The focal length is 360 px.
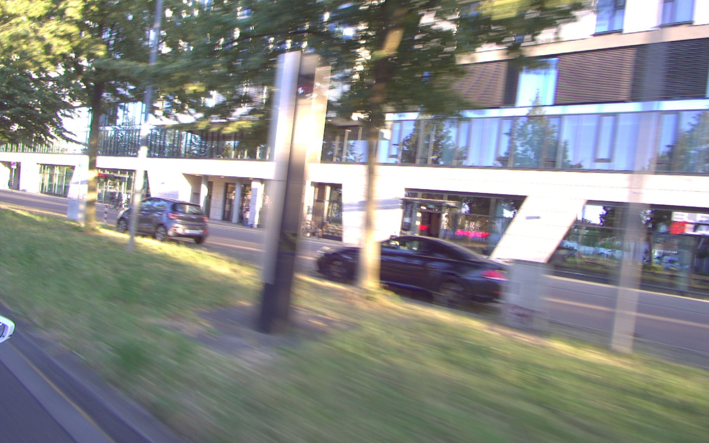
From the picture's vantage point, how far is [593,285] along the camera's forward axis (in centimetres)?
1474

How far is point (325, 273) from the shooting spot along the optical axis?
348 inches

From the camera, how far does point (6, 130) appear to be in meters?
15.4

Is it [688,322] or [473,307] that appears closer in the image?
[473,307]

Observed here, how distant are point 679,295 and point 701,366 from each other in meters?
11.9

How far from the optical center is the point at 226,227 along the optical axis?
22.5m

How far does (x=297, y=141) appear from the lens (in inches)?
157

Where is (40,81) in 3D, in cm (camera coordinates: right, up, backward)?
(-1618, 742, -1870)

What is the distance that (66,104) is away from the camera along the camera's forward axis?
56.6 ft

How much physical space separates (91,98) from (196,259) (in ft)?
21.1

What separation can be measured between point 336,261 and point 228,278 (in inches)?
119

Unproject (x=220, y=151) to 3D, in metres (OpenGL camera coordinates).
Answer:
(-11.34, 6.43, -30.40)

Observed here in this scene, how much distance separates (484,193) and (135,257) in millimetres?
15290

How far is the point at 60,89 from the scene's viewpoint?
1769cm

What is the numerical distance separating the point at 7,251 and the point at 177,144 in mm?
27331

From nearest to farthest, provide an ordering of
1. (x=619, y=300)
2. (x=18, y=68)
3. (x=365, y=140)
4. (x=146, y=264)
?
(x=619, y=300), (x=365, y=140), (x=146, y=264), (x=18, y=68)

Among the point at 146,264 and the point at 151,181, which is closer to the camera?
the point at 146,264

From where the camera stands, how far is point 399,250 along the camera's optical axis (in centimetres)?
964

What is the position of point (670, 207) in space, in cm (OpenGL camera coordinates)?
(1249, 93, -1447)

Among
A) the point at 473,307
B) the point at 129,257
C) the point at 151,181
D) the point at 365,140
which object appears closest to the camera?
the point at 365,140

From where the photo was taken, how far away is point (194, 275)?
6.33 meters

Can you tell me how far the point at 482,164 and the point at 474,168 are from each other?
0.53m

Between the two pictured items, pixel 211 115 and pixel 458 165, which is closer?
pixel 211 115
